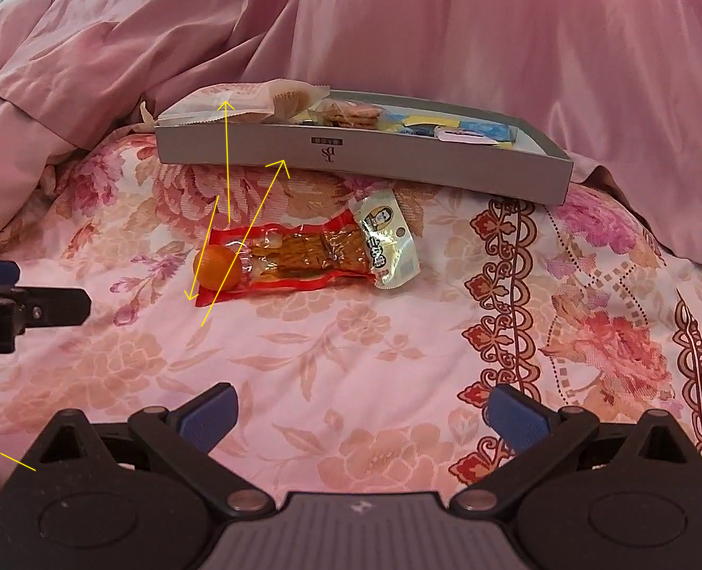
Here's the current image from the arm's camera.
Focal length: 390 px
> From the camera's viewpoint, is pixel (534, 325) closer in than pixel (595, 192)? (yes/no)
Yes.
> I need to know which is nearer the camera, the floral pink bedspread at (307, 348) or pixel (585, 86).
floral pink bedspread at (307, 348)
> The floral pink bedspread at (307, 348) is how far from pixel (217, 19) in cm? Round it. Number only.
52
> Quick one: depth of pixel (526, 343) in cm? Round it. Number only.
23
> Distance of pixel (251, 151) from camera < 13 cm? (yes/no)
No.
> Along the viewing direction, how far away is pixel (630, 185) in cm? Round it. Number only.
40
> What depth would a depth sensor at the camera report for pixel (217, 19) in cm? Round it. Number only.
45
